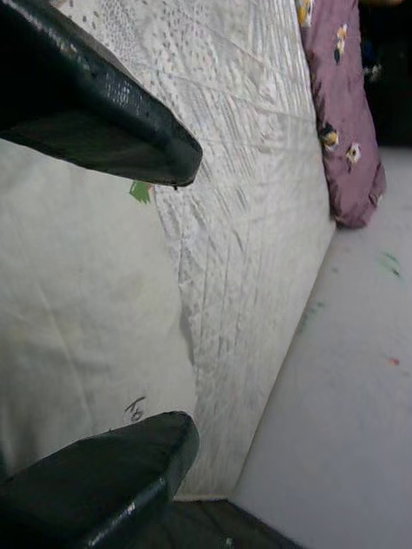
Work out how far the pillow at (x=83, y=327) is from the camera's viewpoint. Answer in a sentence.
The z-distance from the camera to the pillow at (x=83, y=327) is 0.345m.
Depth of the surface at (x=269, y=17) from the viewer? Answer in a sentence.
In camera coordinates, the surface at (x=269, y=17) has a depth of 0.805m.
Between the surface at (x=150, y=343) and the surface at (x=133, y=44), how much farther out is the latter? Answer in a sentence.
The depth of the surface at (x=133, y=44) exceeds that of the surface at (x=150, y=343) by 0.084m.
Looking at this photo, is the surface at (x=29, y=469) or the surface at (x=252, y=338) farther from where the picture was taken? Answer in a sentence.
Looking at the surface at (x=29, y=469) and the surface at (x=252, y=338), the one further back is the surface at (x=252, y=338).
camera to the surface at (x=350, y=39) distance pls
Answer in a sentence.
The surface at (x=350, y=39) sits 1.243m from the camera.
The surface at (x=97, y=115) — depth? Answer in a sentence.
The surface at (x=97, y=115) lies at roughly 0.061m from the camera.
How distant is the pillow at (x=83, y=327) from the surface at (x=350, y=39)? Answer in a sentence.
The distance separating the surface at (x=350, y=39) and the pillow at (x=83, y=327) is roughly 1.406m.
